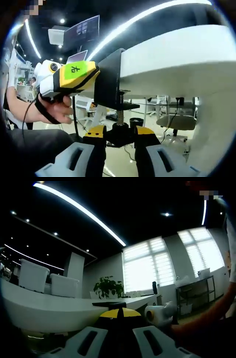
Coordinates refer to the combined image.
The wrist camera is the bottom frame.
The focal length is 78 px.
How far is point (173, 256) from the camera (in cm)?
225.6
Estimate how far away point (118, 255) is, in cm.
369.6
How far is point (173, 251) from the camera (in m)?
2.283
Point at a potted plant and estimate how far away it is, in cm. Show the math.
Position in the image: (107, 287)
Edge pixels: (93, 288), (122, 286)
Span in the image = √((122 - 93)² + (288 - 286)²) = 29 px
True span ≈ 41.6 cm
Distance from the camera = focal length · true span / span in the image = 78 · 41.6 / 29 = 111.9 cm
